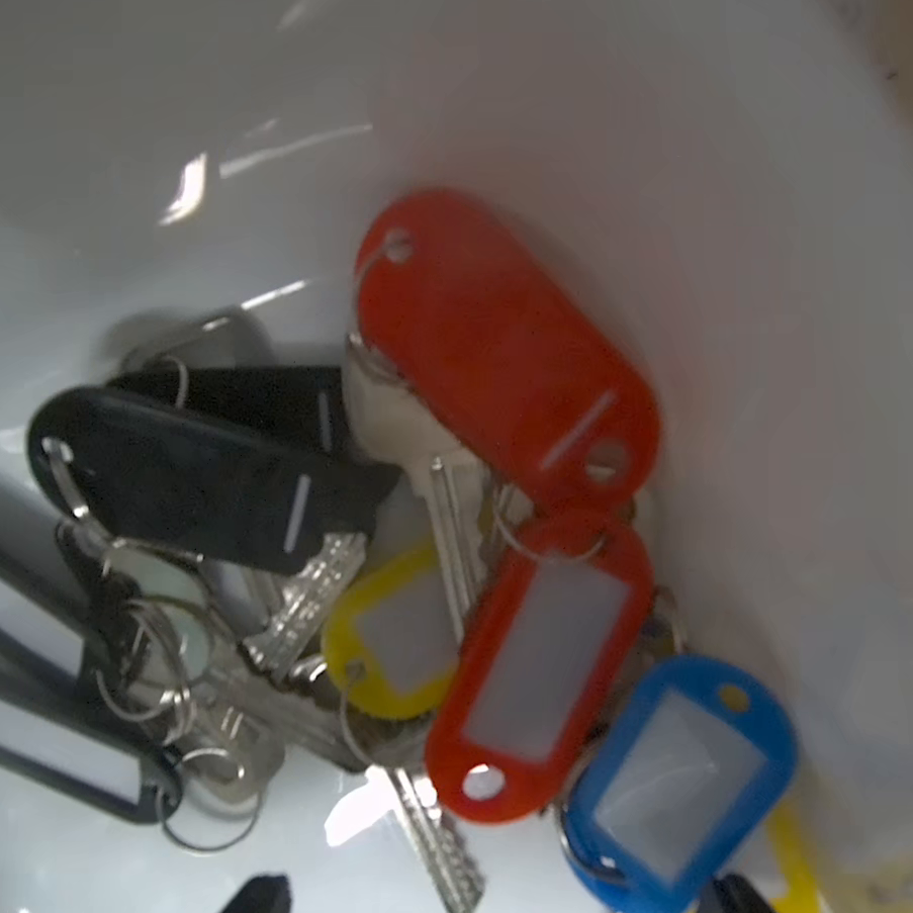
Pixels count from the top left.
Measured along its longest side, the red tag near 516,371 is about 4.8 cm.
